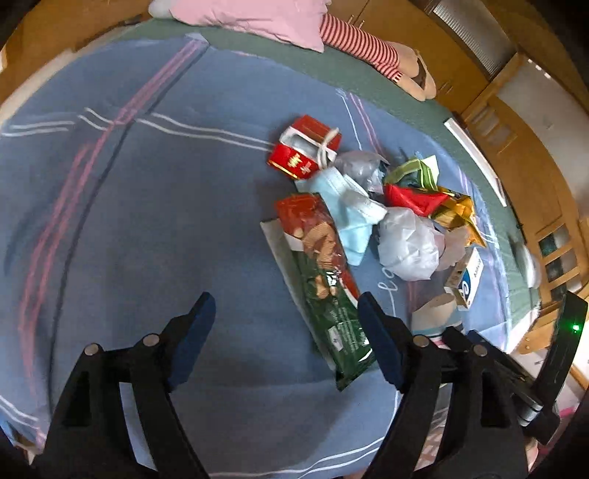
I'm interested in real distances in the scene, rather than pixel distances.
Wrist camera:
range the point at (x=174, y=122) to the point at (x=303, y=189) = 16.5 centimetres
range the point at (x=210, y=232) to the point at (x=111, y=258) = 8.5 centimetres
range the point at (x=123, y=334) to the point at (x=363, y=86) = 70.0 centimetres
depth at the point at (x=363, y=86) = 50.3 centimetres
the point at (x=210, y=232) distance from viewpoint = 17.6 centimetres
